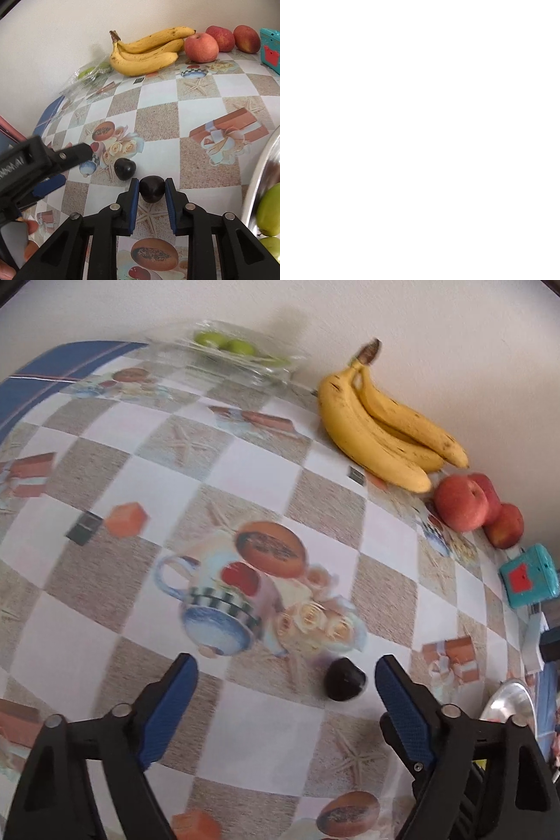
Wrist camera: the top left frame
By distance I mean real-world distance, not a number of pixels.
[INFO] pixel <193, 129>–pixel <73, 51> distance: 49.0 cm
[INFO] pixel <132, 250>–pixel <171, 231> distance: 5.1 cm
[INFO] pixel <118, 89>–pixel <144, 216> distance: 25.5 cm
